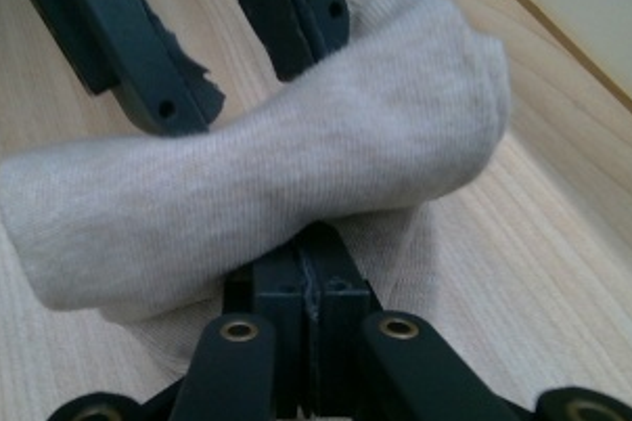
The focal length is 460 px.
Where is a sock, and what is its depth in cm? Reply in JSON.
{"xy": [247, 193], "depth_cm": 7.1}
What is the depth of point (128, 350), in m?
0.114
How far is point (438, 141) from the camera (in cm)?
7.2
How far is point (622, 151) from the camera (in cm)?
14.2
